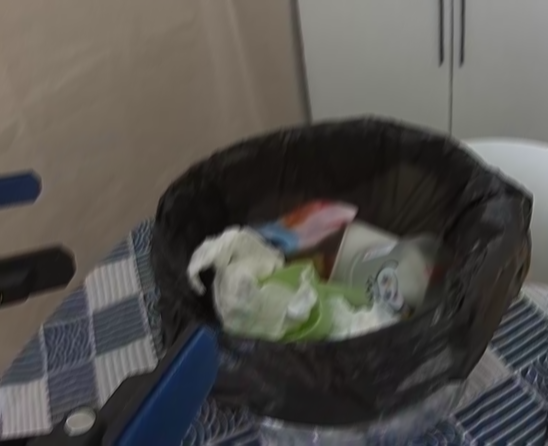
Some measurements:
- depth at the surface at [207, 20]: 99.1 cm
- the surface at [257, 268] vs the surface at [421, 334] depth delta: 13.8 cm
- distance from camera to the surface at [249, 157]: 38.0 cm
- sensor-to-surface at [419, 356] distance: 21.4 cm
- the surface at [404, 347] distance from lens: 20.4 cm
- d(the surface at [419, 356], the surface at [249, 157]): 22.9 cm
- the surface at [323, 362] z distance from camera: 20.1 cm
